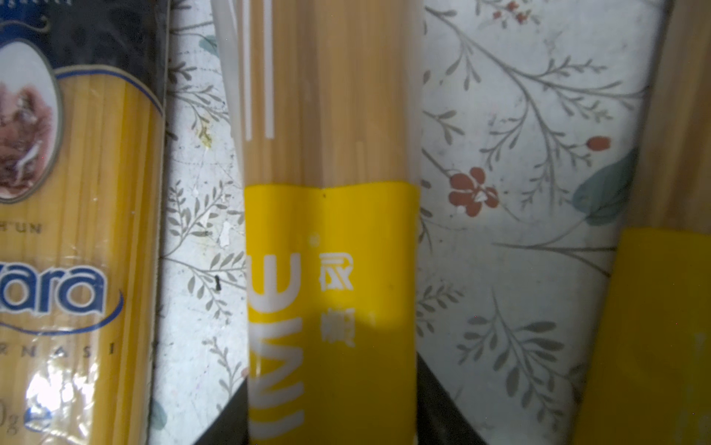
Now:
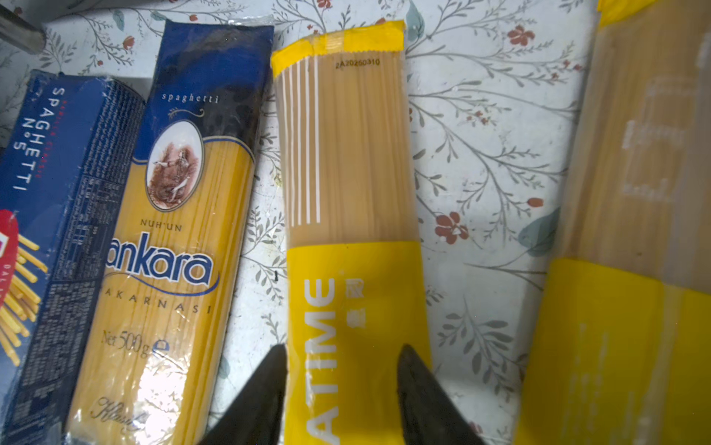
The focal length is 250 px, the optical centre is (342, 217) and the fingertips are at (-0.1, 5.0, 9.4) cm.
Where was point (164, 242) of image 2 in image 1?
[16, 253]
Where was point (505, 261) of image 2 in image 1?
[553, 236]
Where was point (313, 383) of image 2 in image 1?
out of view
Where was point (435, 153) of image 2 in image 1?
[446, 76]
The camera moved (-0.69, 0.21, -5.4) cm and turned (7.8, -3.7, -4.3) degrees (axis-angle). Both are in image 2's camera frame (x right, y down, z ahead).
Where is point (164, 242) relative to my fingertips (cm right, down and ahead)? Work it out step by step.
Match in image 1: (16, 253)
Lens distortion: small
Without the rotation = (16, 253) rotated by (-7.8, 3.7, 4.3) degrees = (47, 261)
Disparity in x = 47 - 164 = -117 px
Pixels from centre = 47 - 342 = -295 px
Depth = (focal length * move right - pixels from centre * move ahead) / disparity = (250 * (-0.69) - (-295) * (-5.4)) / (-117) = (-172.5 - 1593) / (-117) = -1765.5 / (-117) = 15.1 cm
Right of the camera = (x - centre x) * depth / focal length = (164 - 342) * 15.1 / 250 = -10.8 cm
Down from the camera = (y - centre y) * depth / focal length = (242 - 217) * 15.1 / 250 = 1.5 cm
Offset = (right, down, depth) - fingertips = (-10.8, 1.5, 15.1) - (-0.1, 5.0, 9.4) = (-10.7, -3.5, 5.7) cm
Would closing now pinch that exact spot? no
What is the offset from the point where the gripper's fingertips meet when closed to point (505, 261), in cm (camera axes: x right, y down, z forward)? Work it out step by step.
Match in image 1: (553, 236)
Lens distortion: small
Without the rotation = (553, 236) rotated by (-7.8, 3.7, 4.3) degrees = (585, 291)
Disparity in x = 585 - 505 = 80 px
Pixels from centre = 585 - 342 = 243 px
Depth = (focal length * move right - pixels from centre * move ahead) / disparity = (250 * (-0.69) - 243 * (-5.4)) / 80 = (-172.5 - (-1312.2)) / 80 = 1139.7 / 80 = 14.2 cm
Right of the camera = (x - centre x) * depth / focal length = (505 - 342) * 14.2 / 250 = 9.3 cm
Down from the camera = (y - centre y) * depth / focal length = (261 - 217) * 14.2 / 250 = 2.5 cm
Offset = (right, down, depth) - fingertips = (9.3, 2.5, 14.2) - (-0.1, 5.0, 9.4) = (9.4, -2.5, 4.8) cm
Would closing now pinch that exact spot? no
